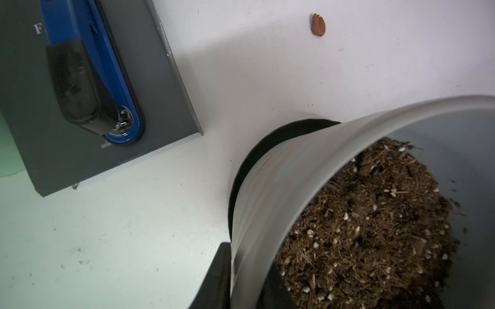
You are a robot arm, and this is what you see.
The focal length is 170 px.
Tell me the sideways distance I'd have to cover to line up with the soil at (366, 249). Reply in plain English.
To line the gripper up with the soil at (366, 249), it needs to move 0.100m right.
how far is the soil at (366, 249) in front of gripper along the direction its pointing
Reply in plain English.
Projected onto the approach axis, the distance from the fingertips to the soil at (366, 249) comes to 0.030m.
